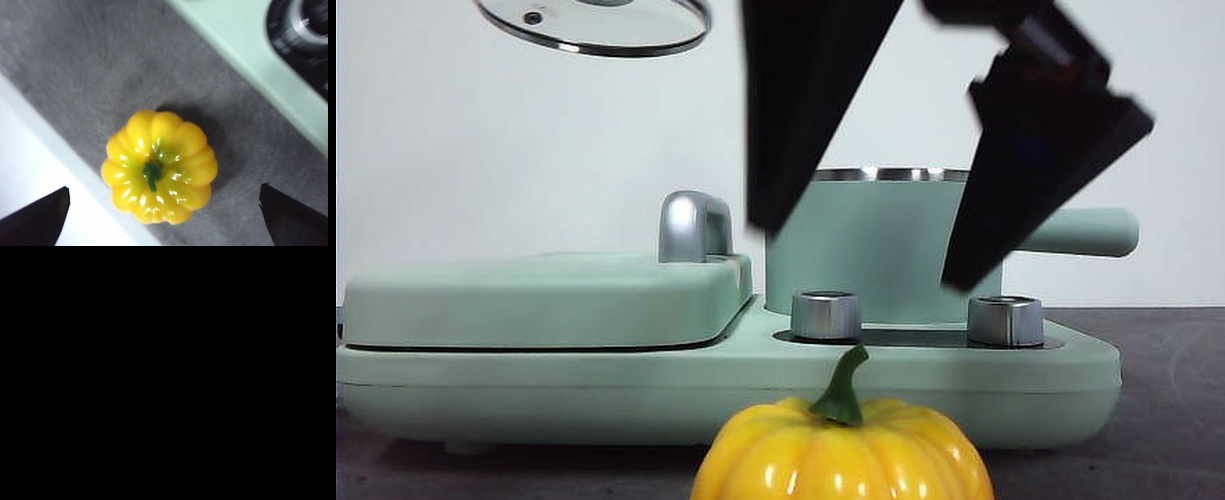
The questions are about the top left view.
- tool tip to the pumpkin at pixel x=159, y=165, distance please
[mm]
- Estimated at 46 millimeters.
